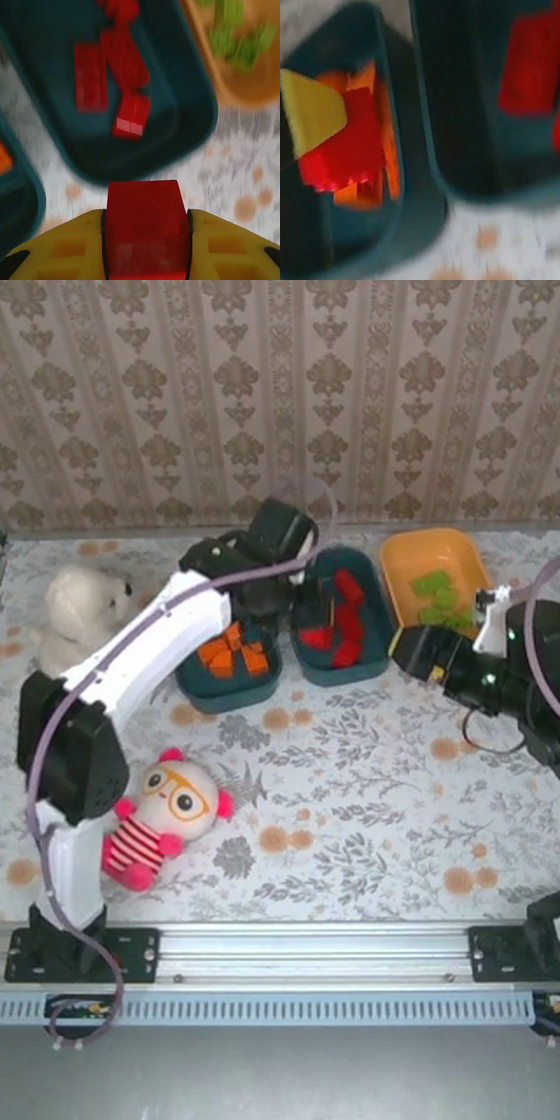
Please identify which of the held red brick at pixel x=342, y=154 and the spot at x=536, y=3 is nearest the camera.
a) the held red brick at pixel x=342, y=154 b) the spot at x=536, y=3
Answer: a
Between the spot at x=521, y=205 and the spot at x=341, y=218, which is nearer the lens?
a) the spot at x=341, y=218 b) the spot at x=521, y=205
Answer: b
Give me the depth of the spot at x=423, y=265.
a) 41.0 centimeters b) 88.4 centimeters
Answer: a
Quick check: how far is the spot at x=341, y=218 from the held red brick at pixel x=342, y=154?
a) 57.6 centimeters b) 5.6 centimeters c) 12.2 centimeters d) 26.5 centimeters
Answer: d
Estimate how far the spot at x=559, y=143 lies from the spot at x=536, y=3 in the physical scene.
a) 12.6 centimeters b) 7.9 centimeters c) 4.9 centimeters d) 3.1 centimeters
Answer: a
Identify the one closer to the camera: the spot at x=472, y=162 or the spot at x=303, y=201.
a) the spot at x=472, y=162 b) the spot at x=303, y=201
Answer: a
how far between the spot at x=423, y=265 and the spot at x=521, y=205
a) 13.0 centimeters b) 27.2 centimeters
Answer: a
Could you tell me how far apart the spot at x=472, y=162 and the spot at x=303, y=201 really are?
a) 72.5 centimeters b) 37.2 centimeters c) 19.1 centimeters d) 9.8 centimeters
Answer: c
